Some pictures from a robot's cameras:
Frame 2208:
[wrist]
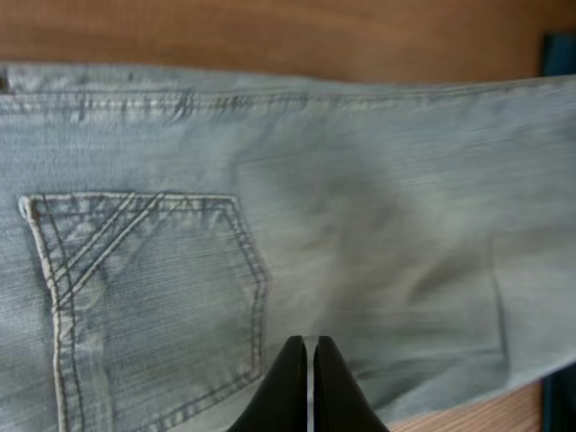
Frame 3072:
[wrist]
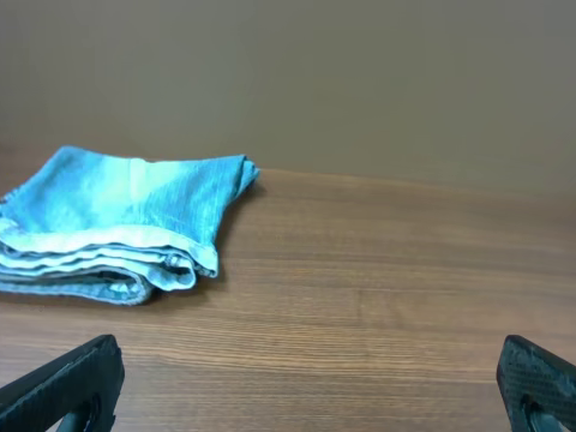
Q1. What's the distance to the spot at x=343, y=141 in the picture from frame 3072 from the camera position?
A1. 60 centimetres.

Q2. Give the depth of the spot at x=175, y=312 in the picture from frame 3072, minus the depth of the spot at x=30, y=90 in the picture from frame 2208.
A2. 17 centimetres.

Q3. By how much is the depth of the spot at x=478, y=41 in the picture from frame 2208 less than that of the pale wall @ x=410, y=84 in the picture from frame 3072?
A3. 19 centimetres.

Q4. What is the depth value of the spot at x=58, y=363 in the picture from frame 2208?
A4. 19 centimetres.

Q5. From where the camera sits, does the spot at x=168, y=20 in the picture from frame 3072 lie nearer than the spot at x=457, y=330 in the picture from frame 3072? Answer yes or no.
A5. No.

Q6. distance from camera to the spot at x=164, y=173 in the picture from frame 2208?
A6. 22 centimetres.

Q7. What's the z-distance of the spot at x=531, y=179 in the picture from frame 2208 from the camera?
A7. 37 centimetres.

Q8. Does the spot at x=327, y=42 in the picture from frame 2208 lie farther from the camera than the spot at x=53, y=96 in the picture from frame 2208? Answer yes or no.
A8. Yes.

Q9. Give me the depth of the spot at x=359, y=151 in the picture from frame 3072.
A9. 60 centimetres.

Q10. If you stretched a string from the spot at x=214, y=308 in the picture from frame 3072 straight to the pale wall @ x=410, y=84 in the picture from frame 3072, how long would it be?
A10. 41 centimetres.

